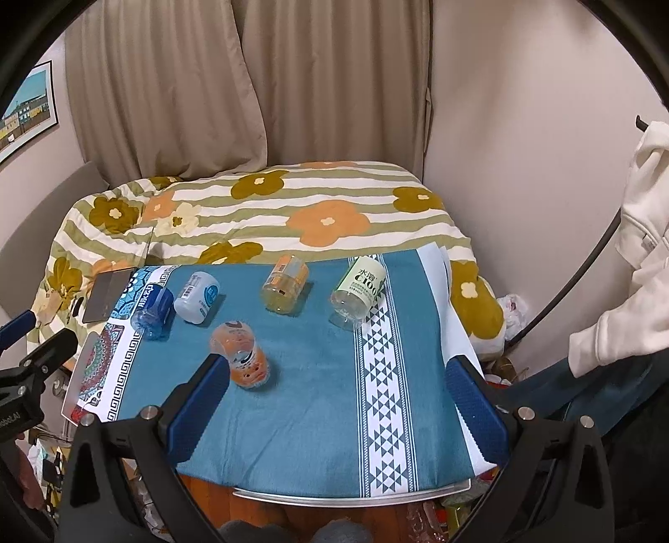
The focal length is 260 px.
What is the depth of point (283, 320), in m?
0.406
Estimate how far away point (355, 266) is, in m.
0.407
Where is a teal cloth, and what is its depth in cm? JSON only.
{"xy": [317, 401], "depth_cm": 31.6}
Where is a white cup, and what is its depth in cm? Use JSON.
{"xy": [196, 297], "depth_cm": 37.3}
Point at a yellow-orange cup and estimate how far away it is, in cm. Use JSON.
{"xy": [285, 284], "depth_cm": 38.6}
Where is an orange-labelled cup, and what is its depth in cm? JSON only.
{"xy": [241, 354], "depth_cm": 28.5}
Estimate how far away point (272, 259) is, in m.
0.778
